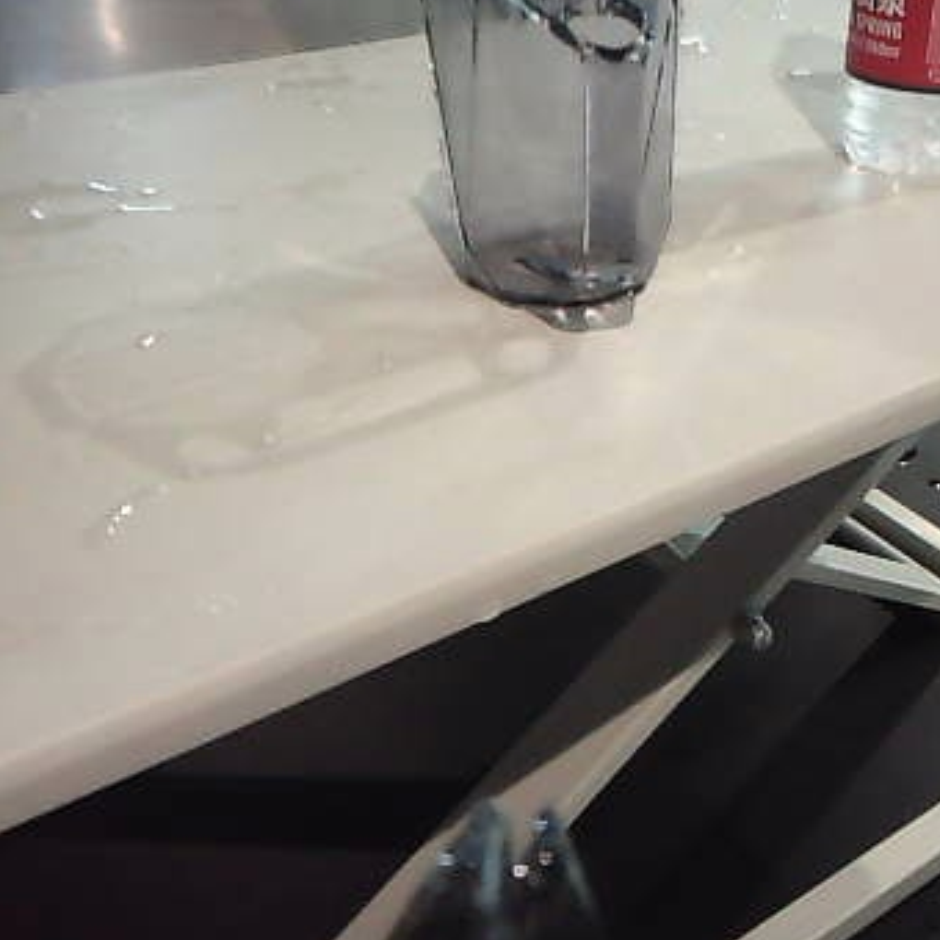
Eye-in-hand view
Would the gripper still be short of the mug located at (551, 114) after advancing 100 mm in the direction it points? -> Yep.
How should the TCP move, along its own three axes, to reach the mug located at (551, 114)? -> 18 mm to the left, 33 mm down, 277 mm forward.
